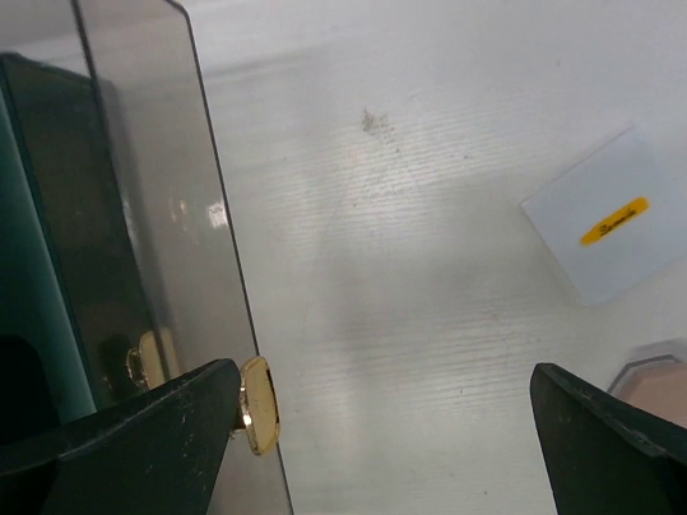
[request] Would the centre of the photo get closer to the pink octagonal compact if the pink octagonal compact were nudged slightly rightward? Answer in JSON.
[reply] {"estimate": "no"}
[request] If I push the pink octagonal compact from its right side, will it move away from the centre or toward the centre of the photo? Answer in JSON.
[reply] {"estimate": "toward the centre"}
